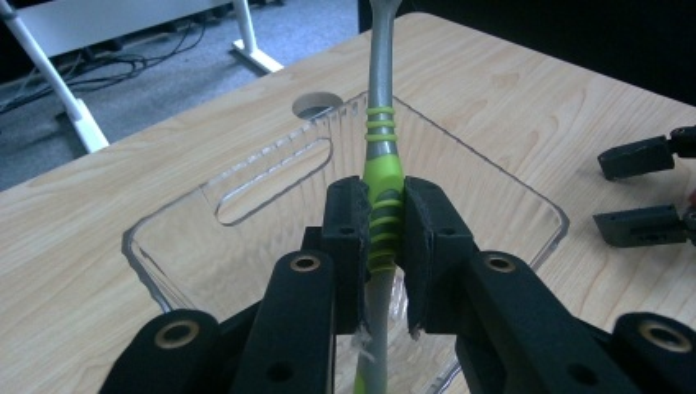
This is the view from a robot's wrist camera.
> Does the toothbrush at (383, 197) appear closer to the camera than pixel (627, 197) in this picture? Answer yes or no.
Yes.
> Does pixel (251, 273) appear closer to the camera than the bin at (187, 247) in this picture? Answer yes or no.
No.
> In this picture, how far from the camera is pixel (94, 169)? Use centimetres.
29.1 cm, roughly.
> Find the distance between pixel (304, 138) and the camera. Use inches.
The depth is 5.4 in.
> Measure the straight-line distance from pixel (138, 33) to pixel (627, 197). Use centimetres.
It comes to 209.5 cm.
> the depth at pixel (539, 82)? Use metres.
I'd estimate 0.361 m.
